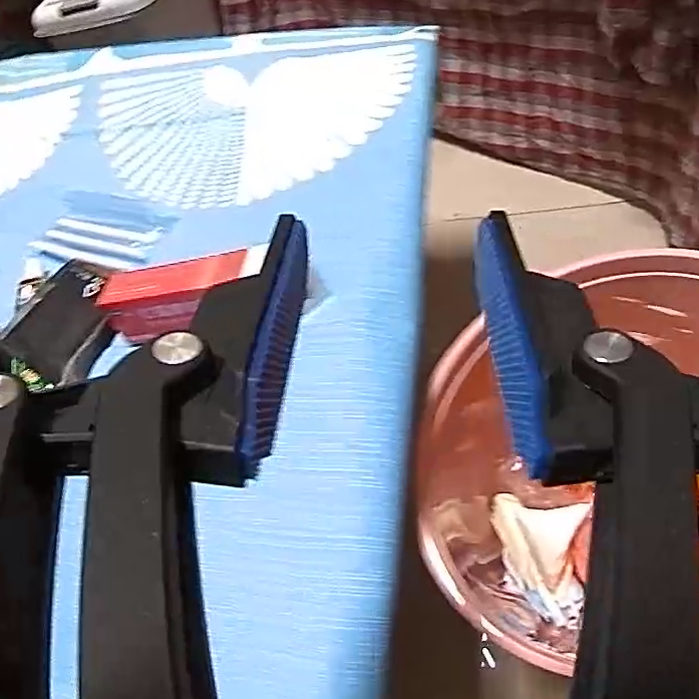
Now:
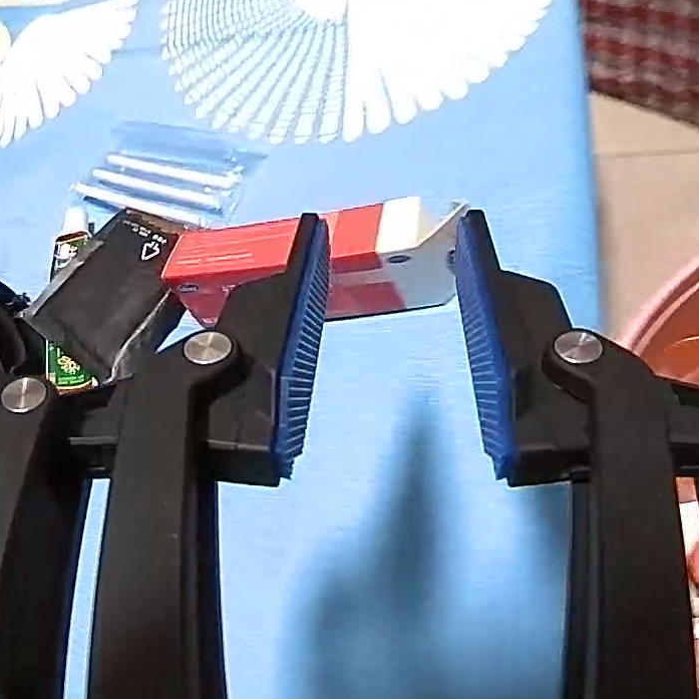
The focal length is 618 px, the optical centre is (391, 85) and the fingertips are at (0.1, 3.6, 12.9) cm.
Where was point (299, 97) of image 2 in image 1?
[207, 172]
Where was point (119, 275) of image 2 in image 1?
[67, 308]
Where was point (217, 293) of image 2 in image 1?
[137, 316]
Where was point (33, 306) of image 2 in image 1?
[3, 332]
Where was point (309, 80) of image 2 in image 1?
[215, 158]
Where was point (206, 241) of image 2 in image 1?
[132, 278]
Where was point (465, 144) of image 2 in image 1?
[328, 209]
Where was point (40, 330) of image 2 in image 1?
[9, 350]
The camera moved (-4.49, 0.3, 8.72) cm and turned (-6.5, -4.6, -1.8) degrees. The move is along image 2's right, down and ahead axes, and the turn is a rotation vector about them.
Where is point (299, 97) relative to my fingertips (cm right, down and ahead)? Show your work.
In image 1: (207, 172)
Lens distortion: too large to triangulate
Depth ≈ 34.2 cm
Right of the camera = (x - centre x) · depth / focal length = (299 - 391) · 34.2 / 618 = -5.1 cm
Down from the camera = (y - centre y) · depth / focal length = (97 - 85) · 34.2 / 618 = 0.7 cm
Offset = (right, down, depth) - fingertips = (-5.1, 0.7, 34.2) - (0.1, 3.6, 12.9) = (-5.2, -2.9, 21.3) cm
Would the fingertips close on that exact spot? no
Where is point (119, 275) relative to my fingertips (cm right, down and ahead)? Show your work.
In image 1: (67, 308)
Lens distortion: too large to triangulate
Depth ≈ 25.7 cm
Right of the camera ≈ -12.6 cm
Down from the camera ≈ 8.8 cm
Offset = (right, down, depth) - fingertips = (-12.6, 8.8, 25.7) - (0.1, 3.6, 12.9) = (-12.7, 5.2, 12.8) cm
Would the fingertips close on that exact spot? no
